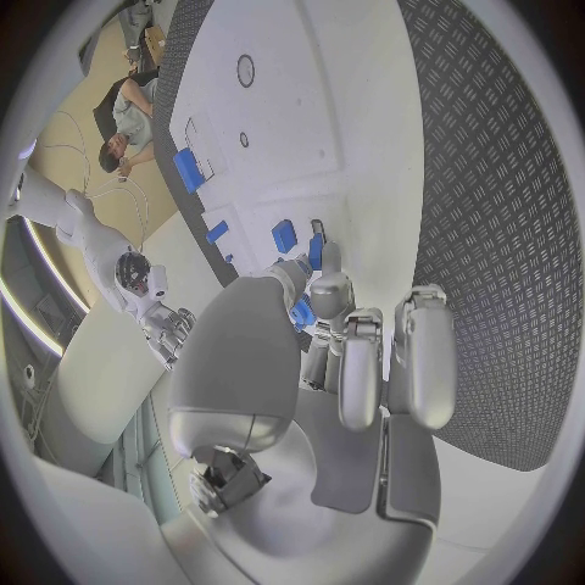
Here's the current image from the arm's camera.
Distance of the point at [413, 267] from the lens?
=> 0.097 metres or so.
Is it the case that the point at [200, 156] lies farther from the camera than the point at [195, 212]?
=> No.
Check whether the point at [235, 163] lies at a greater depth than the point at [368, 232].
=> Yes.
Work out how far the point at [368, 232] is from the point at [235, 163].
=> Around 0.149 metres.
